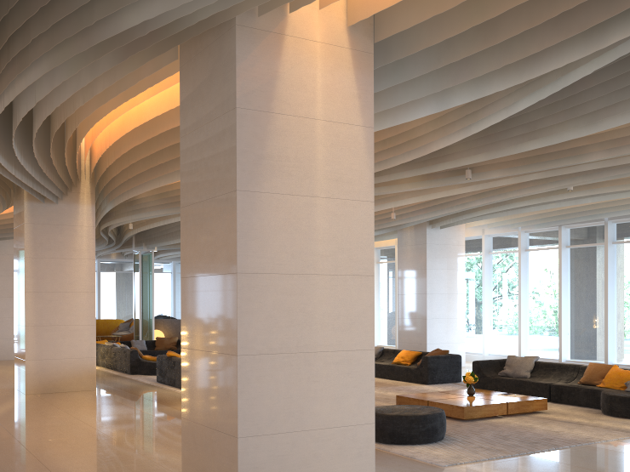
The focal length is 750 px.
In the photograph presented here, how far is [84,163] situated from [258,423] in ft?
29.1

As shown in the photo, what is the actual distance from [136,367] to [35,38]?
40.0 ft

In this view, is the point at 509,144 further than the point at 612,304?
No

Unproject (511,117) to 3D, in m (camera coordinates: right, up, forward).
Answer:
(2.32, 1.40, 8.97)

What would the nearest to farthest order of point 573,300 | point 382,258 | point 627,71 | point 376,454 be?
1. point 627,71
2. point 376,454
3. point 573,300
4. point 382,258

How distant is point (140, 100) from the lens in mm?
9197

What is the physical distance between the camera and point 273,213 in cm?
595

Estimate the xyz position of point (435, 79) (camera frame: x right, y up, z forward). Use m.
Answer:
(1.11, 1.44, 7.06)

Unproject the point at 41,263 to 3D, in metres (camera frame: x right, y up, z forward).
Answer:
(-5.02, -0.52, 14.28)

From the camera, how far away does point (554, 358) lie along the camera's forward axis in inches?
717

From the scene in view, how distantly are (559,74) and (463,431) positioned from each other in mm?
4719

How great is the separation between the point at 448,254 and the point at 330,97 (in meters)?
13.2

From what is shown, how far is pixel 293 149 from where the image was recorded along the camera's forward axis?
608cm

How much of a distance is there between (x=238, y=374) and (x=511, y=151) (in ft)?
17.3

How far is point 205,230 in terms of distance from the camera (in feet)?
20.8

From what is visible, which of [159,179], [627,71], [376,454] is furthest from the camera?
[159,179]

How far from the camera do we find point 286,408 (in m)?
5.86

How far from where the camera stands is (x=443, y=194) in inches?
521

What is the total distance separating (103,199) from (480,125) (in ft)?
29.5

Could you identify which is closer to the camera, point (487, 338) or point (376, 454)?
point (376, 454)

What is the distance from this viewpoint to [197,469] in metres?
6.36

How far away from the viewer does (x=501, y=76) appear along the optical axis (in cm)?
665

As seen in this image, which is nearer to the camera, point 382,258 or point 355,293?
point 355,293
